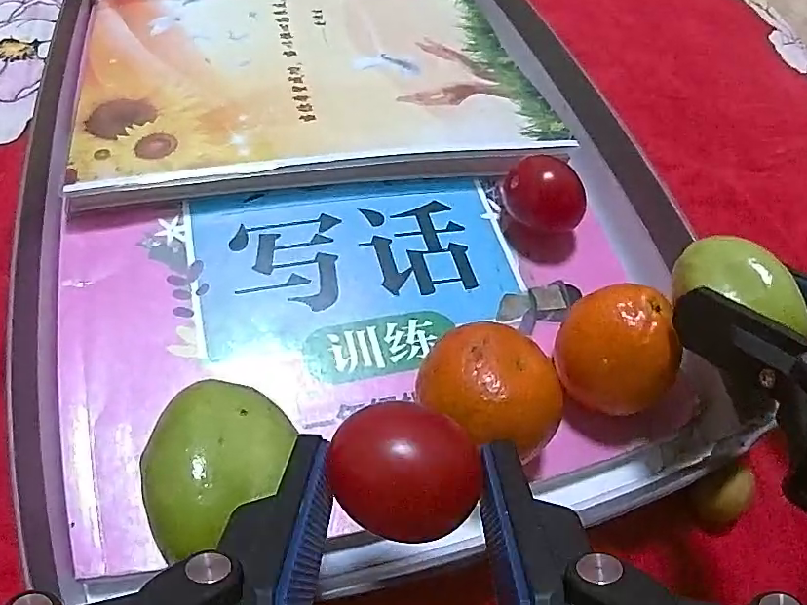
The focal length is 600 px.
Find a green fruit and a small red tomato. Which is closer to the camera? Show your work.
Green fruit: at (219, 443), depth ≈ 12.8 cm
Small red tomato: at (403, 470), depth ≈ 10.7 cm
Comparison: 10.7 < 12.8
Answer: small red tomato
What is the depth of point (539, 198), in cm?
21.5
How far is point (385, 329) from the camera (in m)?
0.195
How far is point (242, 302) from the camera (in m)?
0.190
